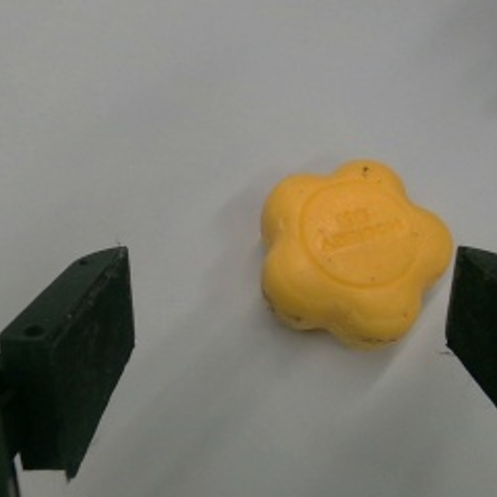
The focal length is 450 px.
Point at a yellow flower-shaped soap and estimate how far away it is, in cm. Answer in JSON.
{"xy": [359, 245], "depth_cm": 13.7}
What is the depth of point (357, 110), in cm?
20.4
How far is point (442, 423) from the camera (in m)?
0.15
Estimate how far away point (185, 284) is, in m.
0.17
